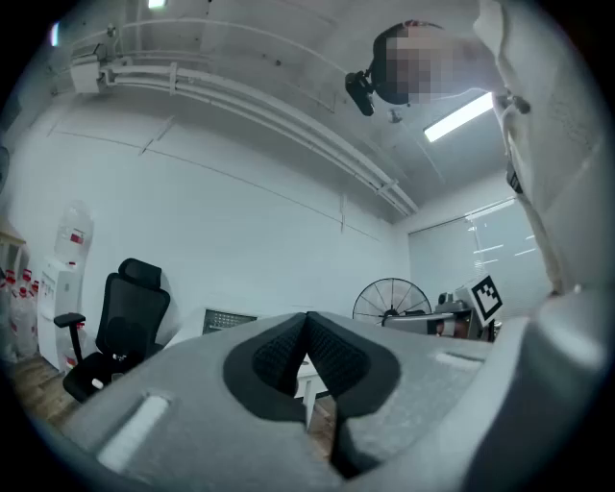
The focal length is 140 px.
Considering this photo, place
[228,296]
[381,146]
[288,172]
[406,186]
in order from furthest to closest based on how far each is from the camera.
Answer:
1. [406,186]
2. [381,146]
3. [288,172]
4. [228,296]

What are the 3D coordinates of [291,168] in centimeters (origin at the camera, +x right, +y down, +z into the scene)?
(-19.5, -93.5, 171.1)

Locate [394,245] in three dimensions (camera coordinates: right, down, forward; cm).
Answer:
(166.7, 6.1, 251.8)

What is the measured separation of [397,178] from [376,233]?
124.0cm

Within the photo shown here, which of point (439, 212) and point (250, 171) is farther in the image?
point (439, 212)

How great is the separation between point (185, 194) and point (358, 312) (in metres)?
2.073

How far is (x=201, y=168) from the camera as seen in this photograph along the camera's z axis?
3.753 ft

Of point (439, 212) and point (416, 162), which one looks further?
point (416, 162)

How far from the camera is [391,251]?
242.2 cm

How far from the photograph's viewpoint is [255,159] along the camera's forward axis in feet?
4.845

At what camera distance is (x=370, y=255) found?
2066 mm

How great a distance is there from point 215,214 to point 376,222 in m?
2.356

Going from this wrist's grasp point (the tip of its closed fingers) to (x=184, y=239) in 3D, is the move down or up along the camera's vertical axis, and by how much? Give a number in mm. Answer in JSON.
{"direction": "up", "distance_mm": 74}

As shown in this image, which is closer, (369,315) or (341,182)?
(369,315)

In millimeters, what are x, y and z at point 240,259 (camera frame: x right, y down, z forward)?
(-568, 151, 1171)

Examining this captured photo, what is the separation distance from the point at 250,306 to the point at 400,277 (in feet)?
7.809

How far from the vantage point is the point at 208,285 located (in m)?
0.988

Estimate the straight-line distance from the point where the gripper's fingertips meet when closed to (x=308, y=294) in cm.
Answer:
138.5

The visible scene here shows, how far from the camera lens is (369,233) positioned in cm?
218.3

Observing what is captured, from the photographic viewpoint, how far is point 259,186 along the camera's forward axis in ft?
4.680

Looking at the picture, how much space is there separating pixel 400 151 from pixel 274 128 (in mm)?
2233

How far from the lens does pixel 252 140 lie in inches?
59.59

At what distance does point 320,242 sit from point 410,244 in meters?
1.788

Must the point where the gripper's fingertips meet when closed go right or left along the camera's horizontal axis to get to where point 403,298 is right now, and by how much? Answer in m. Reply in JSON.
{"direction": "right", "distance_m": 0.945}

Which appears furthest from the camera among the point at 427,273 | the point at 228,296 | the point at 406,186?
the point at 406,186

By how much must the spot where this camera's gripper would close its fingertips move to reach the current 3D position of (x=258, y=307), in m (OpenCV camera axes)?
(-0.419, 0.502, 1.035)

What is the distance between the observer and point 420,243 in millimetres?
2099
